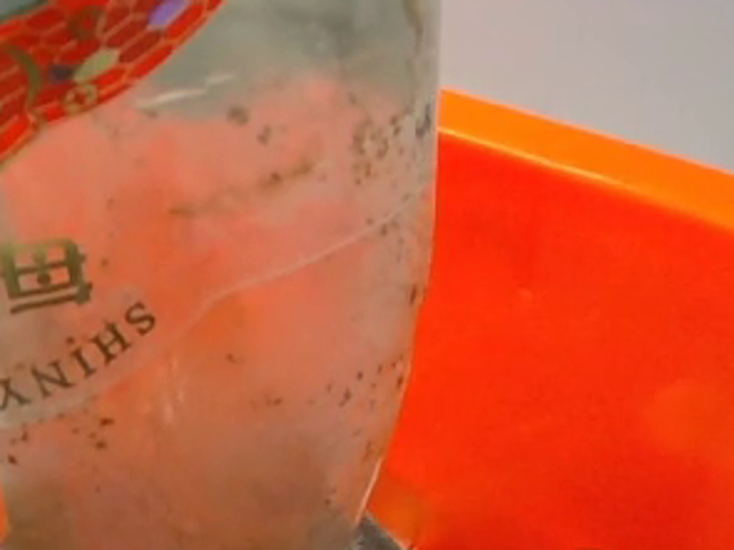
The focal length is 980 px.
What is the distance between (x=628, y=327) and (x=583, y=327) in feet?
0.046

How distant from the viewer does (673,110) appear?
2.003 ft

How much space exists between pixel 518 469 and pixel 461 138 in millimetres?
143

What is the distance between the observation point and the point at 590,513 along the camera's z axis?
356 mm

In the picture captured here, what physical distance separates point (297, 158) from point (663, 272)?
21.3 centimetres

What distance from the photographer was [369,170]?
0.268 ft

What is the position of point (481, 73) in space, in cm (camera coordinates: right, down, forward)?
(6.0, -10.9, 56.2)

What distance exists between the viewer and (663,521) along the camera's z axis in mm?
335

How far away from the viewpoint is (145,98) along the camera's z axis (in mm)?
67

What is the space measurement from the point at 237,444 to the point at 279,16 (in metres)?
0.036

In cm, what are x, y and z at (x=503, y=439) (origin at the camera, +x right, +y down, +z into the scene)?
(4.9, 6.0, 36.0)

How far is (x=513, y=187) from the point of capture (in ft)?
0.919

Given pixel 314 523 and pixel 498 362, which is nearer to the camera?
pixel 314 523

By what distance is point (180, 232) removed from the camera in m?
0.073

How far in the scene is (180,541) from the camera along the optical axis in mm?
87

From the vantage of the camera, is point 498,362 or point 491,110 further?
point 498,362

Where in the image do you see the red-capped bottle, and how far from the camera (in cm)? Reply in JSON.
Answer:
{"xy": [155, 284], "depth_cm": 7.4}

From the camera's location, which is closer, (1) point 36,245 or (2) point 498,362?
(1) point 36,245
